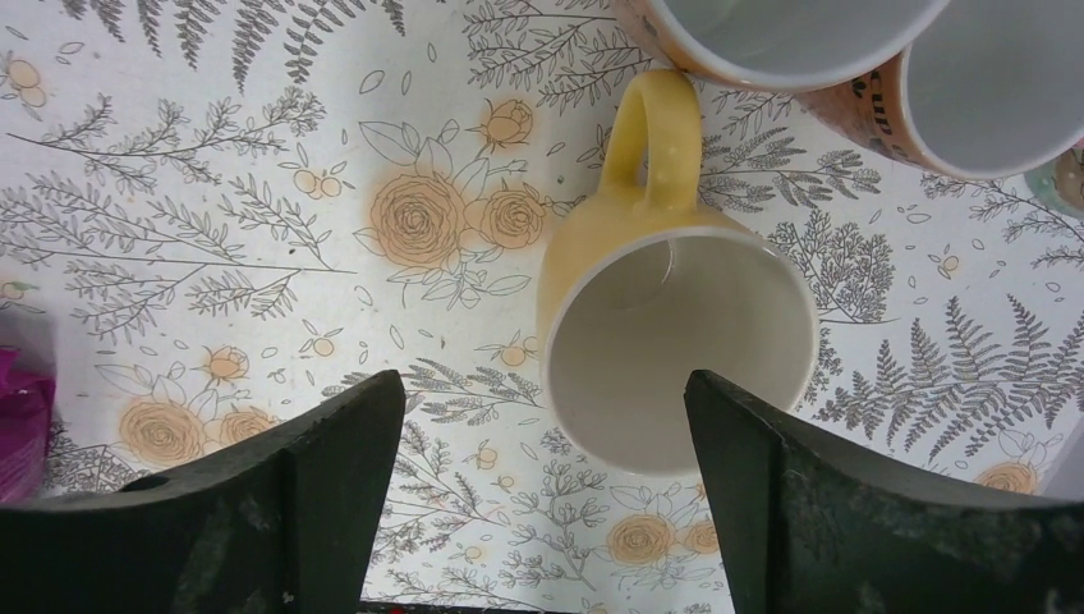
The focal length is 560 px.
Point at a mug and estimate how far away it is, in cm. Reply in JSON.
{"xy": [671, 297], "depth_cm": 24.9}
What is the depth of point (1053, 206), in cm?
24.6
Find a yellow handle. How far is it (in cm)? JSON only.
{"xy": [656, 124], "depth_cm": 14.0}
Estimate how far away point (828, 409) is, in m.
0.29
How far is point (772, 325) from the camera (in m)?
0.17
